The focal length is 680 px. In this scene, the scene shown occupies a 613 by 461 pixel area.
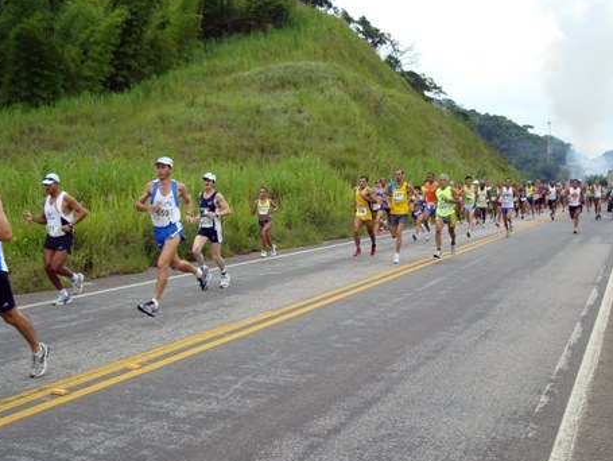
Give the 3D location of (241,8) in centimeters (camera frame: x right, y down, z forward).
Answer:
(-474, -1627, 5004)

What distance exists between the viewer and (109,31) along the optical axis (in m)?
36.0

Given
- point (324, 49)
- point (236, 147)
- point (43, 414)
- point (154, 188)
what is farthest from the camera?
point (324, 49)

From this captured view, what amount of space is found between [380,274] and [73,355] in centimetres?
707

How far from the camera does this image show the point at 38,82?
35.5 m

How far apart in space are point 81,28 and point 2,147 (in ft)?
27.9

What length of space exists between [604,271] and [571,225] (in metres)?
15.4

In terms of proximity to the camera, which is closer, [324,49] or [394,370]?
[394,370]

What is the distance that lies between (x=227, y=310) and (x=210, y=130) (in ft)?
91.9

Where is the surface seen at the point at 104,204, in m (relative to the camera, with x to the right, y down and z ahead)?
(-4.54, -0.59, 15.39)

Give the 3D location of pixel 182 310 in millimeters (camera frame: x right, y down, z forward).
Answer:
(-1615, 1044, 8930)

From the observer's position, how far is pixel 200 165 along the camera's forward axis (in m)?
29.2

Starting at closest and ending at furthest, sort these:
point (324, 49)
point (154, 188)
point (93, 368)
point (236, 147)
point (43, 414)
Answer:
1. point (43, 414)
2. point (93, 368)
3. point (154, 188)
4. point (236, 147)
5. point (324, 49)

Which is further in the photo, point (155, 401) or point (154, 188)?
point (154, 188)

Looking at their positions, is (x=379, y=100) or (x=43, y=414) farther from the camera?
(x=379, y=100)

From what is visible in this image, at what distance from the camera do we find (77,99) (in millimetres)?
36469

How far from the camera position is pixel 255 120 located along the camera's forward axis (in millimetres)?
37981

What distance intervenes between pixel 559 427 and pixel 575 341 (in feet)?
9.77

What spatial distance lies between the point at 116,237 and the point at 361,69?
4213cm

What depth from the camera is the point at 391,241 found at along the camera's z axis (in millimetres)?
20403

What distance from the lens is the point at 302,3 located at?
6087 cm

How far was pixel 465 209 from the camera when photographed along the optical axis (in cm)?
2435

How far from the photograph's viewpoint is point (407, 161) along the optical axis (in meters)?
41.2
